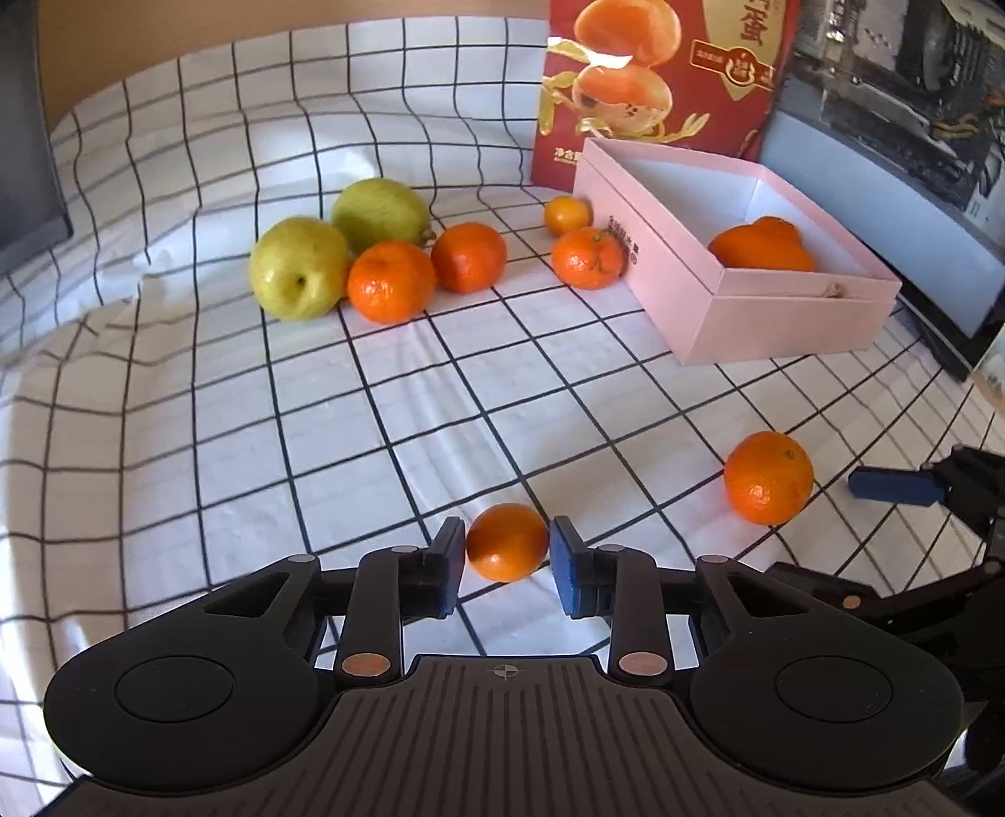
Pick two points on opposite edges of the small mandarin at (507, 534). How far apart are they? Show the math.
Actual size ≈ 2.6 cm
Opposite edges: (507, 503), (507, 583)
Apparent size = 583 - 503 = 80 px
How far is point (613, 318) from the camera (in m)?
0.279
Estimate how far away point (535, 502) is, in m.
0.195
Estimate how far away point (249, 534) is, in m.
0.173
